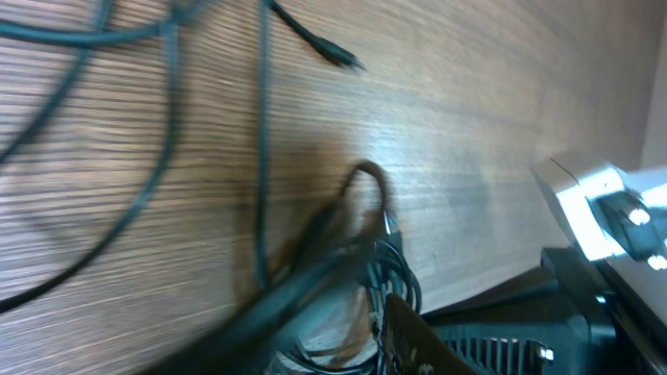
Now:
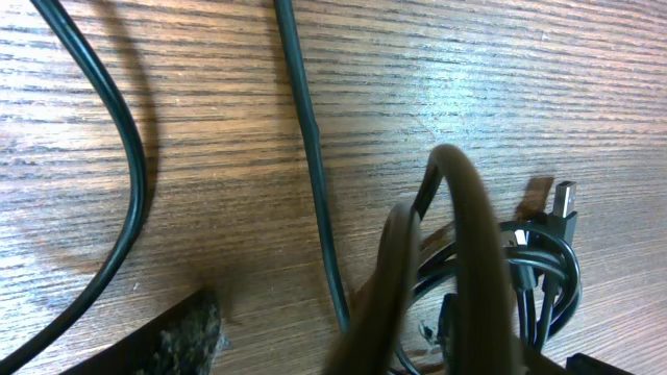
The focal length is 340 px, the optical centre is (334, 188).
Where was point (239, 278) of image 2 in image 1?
[301, 258]
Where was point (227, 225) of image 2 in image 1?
[299, 224]
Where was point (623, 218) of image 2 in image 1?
[487, 227]
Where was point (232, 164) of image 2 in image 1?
[304, 189]
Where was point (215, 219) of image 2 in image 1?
[293, 220]
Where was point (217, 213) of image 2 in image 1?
[295, 217]
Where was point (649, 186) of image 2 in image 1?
[496, 207]
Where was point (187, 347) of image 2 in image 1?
on the gripper
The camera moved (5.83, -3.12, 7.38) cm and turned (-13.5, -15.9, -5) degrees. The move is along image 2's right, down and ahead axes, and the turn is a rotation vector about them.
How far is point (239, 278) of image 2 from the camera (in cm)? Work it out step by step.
In image 1: (301, 258)
Lens distortion: small
Corrected for the turn = (301, 258) rotated by (13.5, 15.9, 5) degrees = (394, 178)
Shift in x = 394 - 239 = 155 px
Pixels from centre = 394 - 334 = 60 px
Depth = (focal length × move right - pixels from centre × move ahead) / shift = (340 × 5.83 - 60 × 7.38) / 155 = (1982.2 - 442.8) / 155 = 1539.4 / 155 = 9.9 cm
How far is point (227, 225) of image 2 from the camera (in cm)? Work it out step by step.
In image 1: (299, 224)
Lens distortion: small
Corrected for the turn = (299, 224) rotated by (13.5, 15.9, 5) degrees = (395, 144)
Shift in x = 395 - 227 = 168 px
Pixels from centre = 395 - 334 = 61 px
Depth = (focal length × move right - pixels from centre × move ahead) / shift = (340 × 5.83 - 61 × 7.38) / 168 = (1982.2 - 450.18) / 168 = 1532.02 / 168 = 9.1 cm
